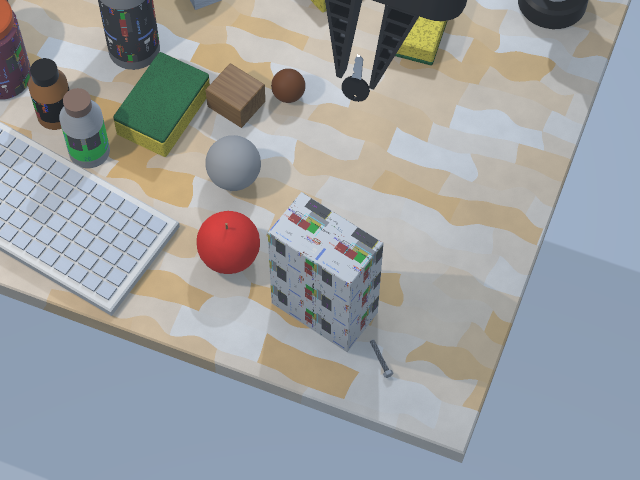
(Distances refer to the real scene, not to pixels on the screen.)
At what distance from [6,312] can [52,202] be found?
0.723 meters

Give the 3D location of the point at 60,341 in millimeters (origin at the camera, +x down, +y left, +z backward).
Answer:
(156, 399, -2371)

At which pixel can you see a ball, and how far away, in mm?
(288, 85), 1764 mm

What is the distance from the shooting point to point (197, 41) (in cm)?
183.7

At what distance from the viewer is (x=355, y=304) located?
1.563 m

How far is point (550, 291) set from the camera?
95.01 inches

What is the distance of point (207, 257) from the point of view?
5.416 feet

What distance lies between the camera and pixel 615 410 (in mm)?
2319

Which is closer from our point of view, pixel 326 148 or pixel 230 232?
pixel 230 232

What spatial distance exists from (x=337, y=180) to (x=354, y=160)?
0.108 ft

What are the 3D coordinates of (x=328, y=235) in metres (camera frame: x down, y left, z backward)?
(-0.004, -0.008, -1.529)

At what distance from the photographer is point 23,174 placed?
5.676 feet

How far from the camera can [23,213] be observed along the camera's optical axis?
171.0 cm

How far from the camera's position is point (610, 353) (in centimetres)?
236.4

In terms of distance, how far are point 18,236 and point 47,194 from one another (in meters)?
0.060

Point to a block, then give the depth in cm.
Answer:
(235,95), 175.6 cm

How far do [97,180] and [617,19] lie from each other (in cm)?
65.1

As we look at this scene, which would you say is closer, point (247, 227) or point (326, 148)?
point (247, 227)

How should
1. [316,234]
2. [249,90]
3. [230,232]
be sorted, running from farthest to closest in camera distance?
[249,90], [230,232], [316,234]
